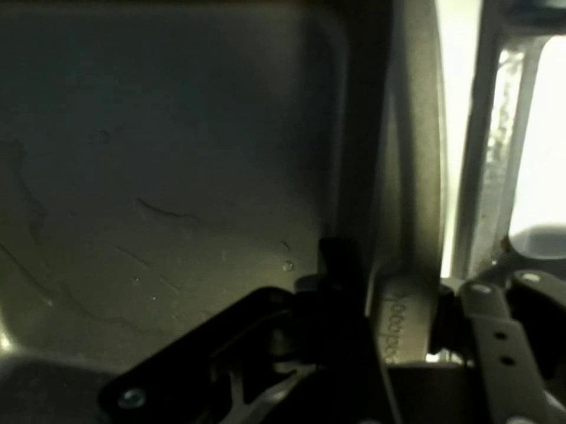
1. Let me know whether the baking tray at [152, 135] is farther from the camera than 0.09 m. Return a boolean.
True
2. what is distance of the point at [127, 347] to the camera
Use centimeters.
22.3 cm.
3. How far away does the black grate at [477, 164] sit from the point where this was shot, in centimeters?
16.3 cm.
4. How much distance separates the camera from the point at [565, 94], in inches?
6.8 in.
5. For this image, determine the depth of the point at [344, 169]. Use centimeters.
15.7 cm.
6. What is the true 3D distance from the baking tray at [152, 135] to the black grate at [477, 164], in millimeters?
124 mm.
